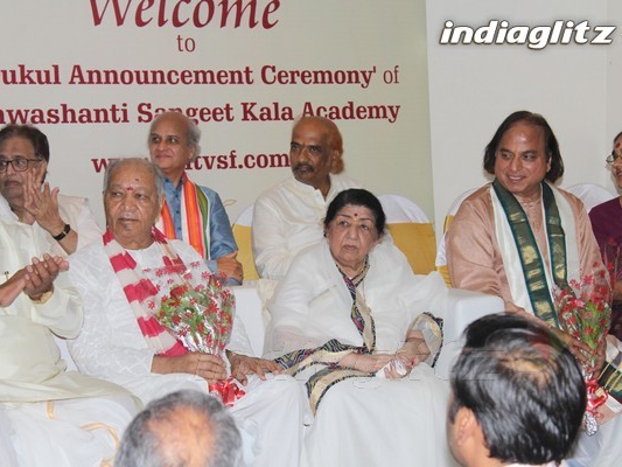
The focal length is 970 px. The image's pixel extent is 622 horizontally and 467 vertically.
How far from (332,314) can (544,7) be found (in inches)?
138

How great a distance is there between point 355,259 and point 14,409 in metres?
1.72

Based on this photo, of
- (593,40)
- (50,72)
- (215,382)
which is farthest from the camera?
(593,40)

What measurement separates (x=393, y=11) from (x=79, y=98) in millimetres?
2139

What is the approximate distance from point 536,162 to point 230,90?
6.90ft

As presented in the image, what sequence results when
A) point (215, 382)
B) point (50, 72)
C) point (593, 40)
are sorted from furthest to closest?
point (593, 40), point (50, 72), point (215, 382)

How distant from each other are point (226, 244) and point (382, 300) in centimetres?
107

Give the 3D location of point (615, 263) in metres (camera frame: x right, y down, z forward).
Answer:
(1.59, 0.16, 5.03)

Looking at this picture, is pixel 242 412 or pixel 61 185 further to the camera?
pixel 61 185

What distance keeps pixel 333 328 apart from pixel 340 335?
0.15ft

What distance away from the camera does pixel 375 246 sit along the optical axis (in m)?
4.72

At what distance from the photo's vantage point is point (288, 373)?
4.24 m

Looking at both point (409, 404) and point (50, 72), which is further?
point (50, 72)

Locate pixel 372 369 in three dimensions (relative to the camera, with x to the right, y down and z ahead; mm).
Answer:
(268, 589, 4184)

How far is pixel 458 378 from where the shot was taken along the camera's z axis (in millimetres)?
2087

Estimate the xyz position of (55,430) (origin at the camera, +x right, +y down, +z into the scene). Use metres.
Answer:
(-0.91, 0.70, 3.45)

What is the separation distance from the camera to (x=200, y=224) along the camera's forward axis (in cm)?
526

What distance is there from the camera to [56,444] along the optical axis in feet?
11.2

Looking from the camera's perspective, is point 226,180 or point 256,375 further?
point 226,180

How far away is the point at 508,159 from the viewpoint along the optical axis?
4.91 metres

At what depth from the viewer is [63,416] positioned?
11.5ft

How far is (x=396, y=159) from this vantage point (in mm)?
6460

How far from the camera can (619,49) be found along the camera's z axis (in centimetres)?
681
